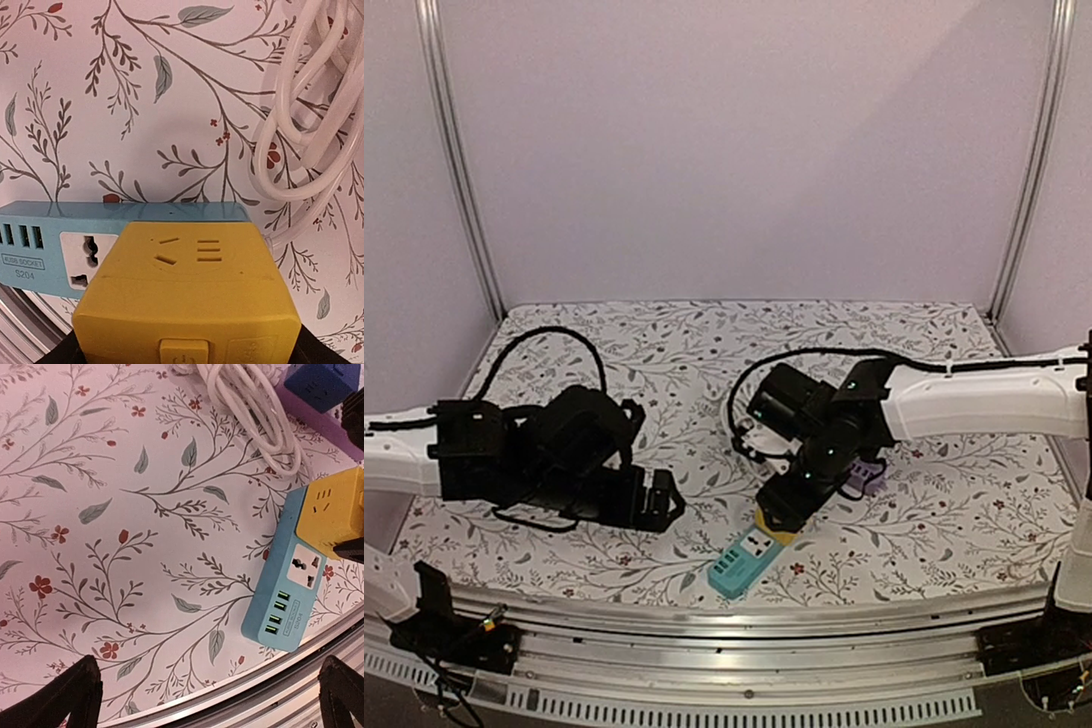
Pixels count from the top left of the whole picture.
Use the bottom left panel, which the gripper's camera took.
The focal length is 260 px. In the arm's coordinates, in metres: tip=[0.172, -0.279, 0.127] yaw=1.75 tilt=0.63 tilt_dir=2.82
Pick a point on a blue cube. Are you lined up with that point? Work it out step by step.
Blue cube: at (321, 379)
Spot straight below the gripper: (160, 619)
Gap right in the picture: about 0.132 m
Gap up in the picture: about 0.226 m
Picture right, in the arm's axes = (cos(yaw), sin(yaw)) = (cos(1.75), sin(1.75)) = (-0.178, 0.984)
Picture up, in the arm's axes = (-sin(yaw), cos(yaw)) = (-0.984, -0.178)
Move = gap right * picture right + gap up * picture up = 0.132 * (-0.178, 0.984) + 0.226 * (-0.984, -0.178) = (-0.246, 0.090) m
New position = tip + move = (0.172, -0.279) + (-0.246, 0.090) = (-0.074, -0.189) m
Length of the move = sqrt((-0.246)^2 + 0.090^2) = 0.262 m
Lined up (within 0.02 m)? 0.262 >= 0.02, so no
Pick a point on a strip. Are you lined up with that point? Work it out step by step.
Strip: at (287, 599)
Spot straight below the gripper: (160, 619)
Gap right in the picture: about 0.104 m
Gap up in the picture: about 0.017 m
Picture right, in the arm's axes = (cos(yaw), sin(yaw)) = (cos(1.75), sin(1.75)) = (-0.178, 0.984)
Picture up, in the arm's axes = (-sin(yaw), cos(yaw)) = (-0.984, -0.178)
Move = gap right * picture right + gap up * picture up = 0.104 * (-0.178, 0.984) + 0.017 * (-0.984, -0.178) = (-0.035, 0.099) m
New position = tip + move = (0.172, -0.279) + (-0.035, 0.099) = (0.137, -0.180) m
Length of the move = sqrt((-0.035)^2 + 0.099^2) = 0.105 m
Lined up (within 0.02 m)? 0.105 >= 0.02, so no
